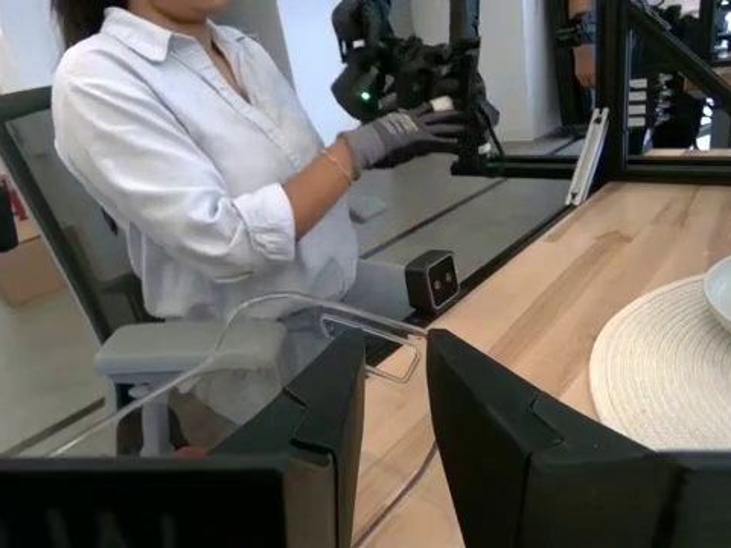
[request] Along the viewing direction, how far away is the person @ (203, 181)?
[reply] About 22.0 inches.
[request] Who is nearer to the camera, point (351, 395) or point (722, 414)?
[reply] Point (351, 395).
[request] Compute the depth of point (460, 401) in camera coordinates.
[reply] About 3.3 inches.
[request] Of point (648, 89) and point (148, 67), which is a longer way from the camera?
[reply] Point (648, 89).
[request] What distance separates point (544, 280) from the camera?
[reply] About 20.4 inches.
